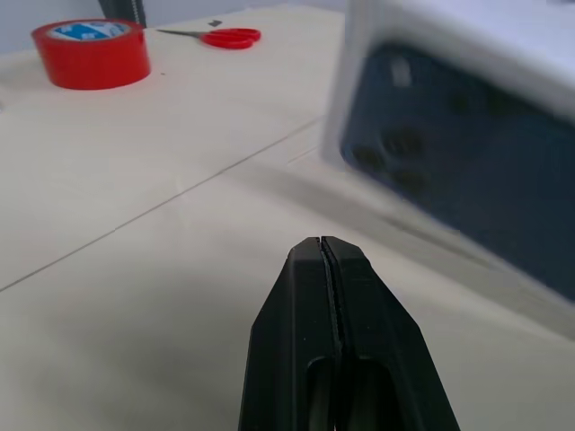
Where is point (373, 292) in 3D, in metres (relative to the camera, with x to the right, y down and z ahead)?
(0.017, 0.015, 0.069)

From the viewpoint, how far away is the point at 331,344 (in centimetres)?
5.9

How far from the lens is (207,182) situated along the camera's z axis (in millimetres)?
262

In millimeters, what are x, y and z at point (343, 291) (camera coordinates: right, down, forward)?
(11, 15, 69)

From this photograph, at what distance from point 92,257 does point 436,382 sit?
0.673 feet

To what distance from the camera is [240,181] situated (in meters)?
0.26

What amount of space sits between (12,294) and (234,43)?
0.43m

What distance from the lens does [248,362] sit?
61 mm

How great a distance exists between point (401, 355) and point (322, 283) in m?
0.02

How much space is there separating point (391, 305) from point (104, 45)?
40.9 cm

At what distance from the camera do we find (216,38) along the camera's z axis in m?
0.51

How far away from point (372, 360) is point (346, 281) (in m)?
0.02

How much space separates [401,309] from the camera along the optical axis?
0.07 m

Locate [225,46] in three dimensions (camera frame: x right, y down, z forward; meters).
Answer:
(-0.088, -0.241, 0.496)

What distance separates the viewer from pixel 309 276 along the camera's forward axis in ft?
0.24

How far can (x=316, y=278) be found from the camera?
2.84 inches

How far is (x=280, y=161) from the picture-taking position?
28.5 centimetres
